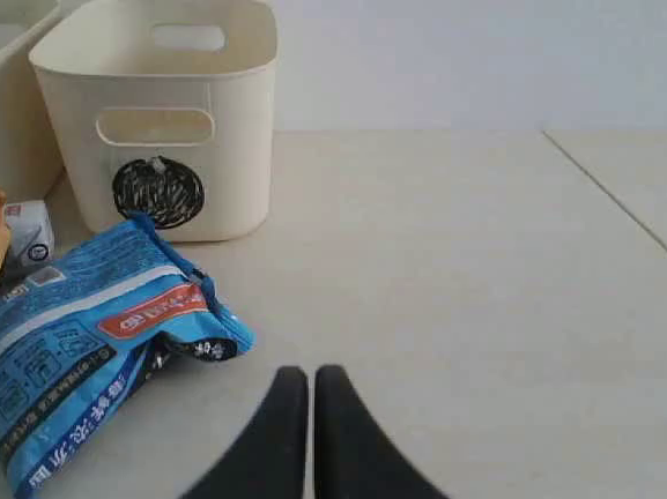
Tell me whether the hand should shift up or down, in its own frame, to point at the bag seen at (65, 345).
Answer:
Down.
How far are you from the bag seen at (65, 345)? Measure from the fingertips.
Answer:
23.2 cm.
